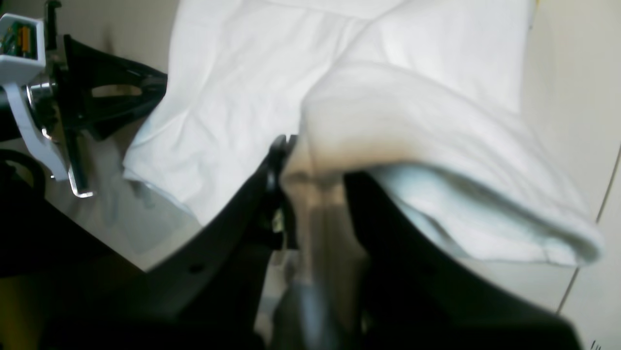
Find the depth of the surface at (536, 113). 15.6 cm
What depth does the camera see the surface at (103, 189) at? 30.9 cm
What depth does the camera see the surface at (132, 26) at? 29.6 cm
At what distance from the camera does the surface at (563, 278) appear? 14.9 cm
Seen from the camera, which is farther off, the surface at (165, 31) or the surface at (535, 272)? the surface at (165, 31)
